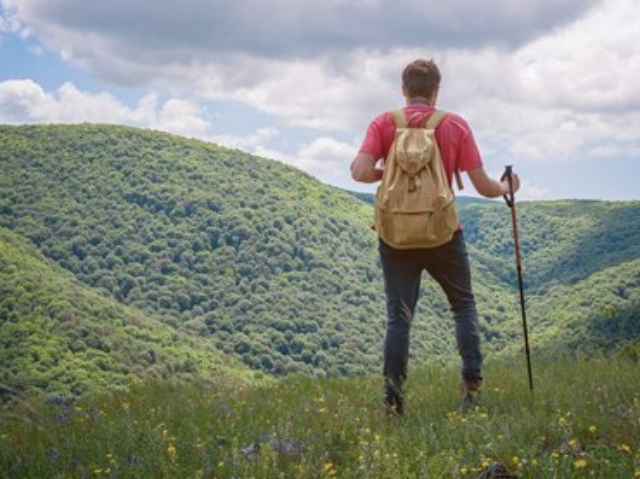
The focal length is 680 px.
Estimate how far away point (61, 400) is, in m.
7.36
